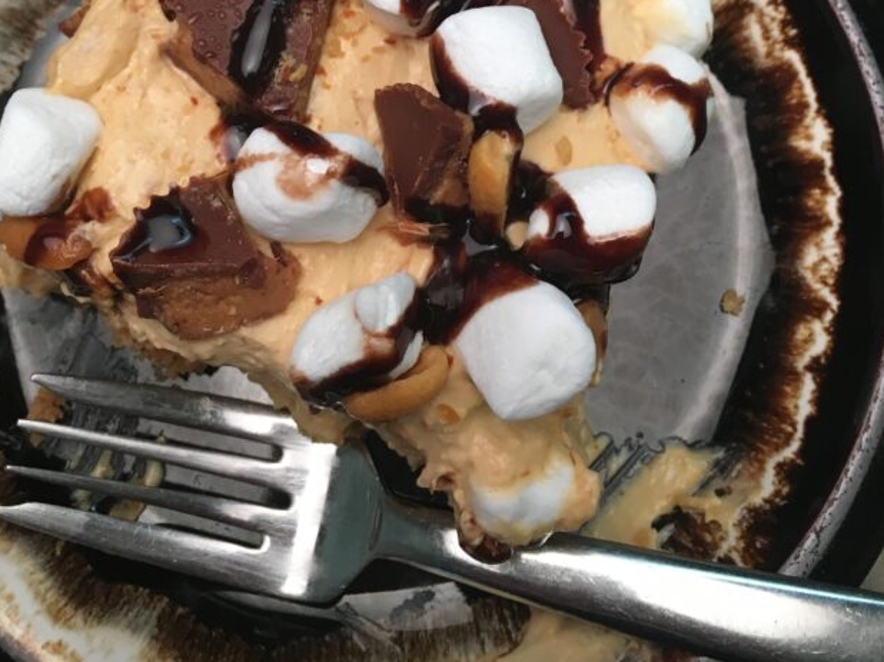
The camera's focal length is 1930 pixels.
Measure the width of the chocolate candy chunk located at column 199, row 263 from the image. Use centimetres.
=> 2.3 cm
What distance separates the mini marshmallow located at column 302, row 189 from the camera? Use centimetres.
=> 25.6 cm
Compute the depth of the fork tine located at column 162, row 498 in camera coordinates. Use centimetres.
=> 28.0 cm
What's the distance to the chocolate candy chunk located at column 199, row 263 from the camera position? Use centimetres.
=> 26.0 cm
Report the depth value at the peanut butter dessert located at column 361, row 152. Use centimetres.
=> 26.2 cm
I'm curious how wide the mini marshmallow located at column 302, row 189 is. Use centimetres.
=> 1.5 cm
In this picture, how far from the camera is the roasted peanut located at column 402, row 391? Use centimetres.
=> 25.7 cm
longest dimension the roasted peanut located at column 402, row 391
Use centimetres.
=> 1.4 cm
